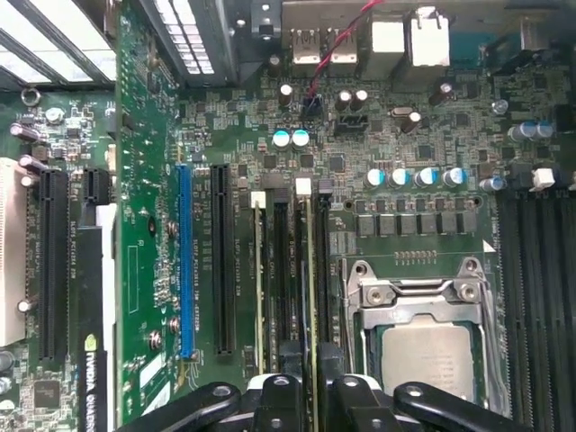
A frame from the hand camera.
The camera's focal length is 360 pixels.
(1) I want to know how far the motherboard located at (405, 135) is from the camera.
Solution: 7 in
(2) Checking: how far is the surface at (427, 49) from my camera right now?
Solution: 6 in
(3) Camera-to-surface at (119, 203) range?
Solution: 4 in
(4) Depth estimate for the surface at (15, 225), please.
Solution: 7 in
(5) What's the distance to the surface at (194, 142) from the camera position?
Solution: 7 in
